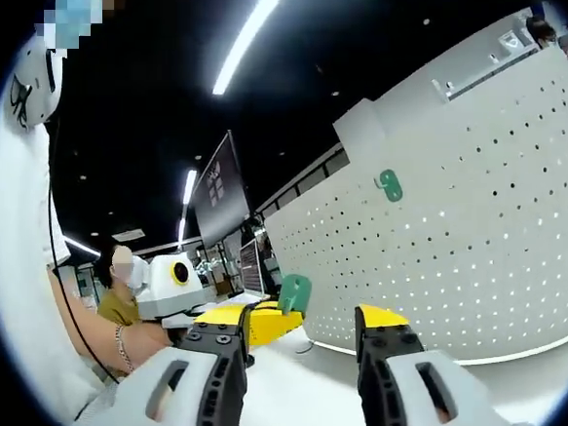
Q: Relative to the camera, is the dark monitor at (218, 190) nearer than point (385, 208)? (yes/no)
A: no
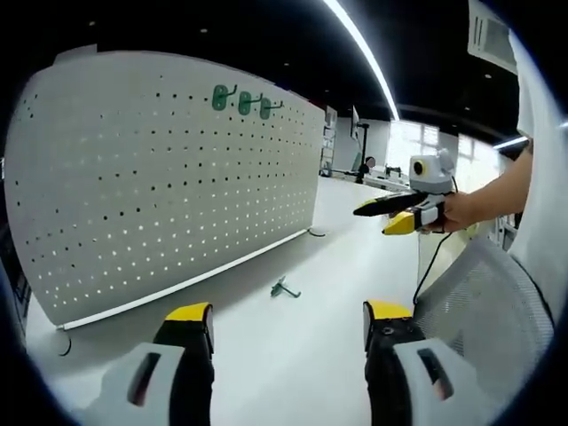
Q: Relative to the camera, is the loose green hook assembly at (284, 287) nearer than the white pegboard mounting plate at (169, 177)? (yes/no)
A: no
